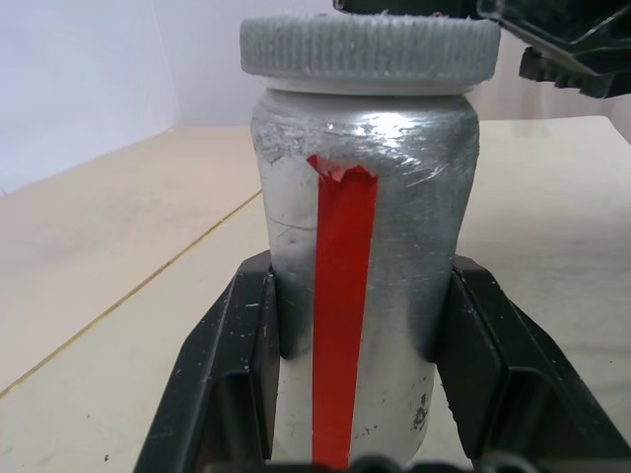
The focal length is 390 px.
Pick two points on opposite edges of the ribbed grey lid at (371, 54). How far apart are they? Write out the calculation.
Physical size ≈ 4.1 cm
Edge pixels: (241, 51), (496, 58)
Size in pixels = √((496 − 241)² + (58 − 51)²) = 255 px
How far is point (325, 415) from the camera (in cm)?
8.2
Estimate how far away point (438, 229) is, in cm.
6.7
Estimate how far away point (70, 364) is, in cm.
22.0
